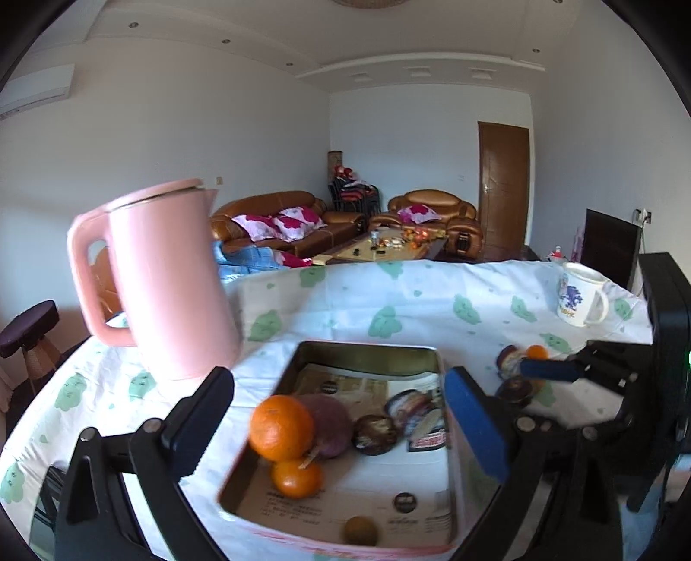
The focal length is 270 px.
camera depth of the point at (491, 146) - 314.3 cm.
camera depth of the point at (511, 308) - 40.4 cm.
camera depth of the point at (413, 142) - 364.6 cm.
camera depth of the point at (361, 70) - 286.8 cm.
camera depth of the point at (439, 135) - 343.2 cm.
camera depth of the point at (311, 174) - 389.1 cm.
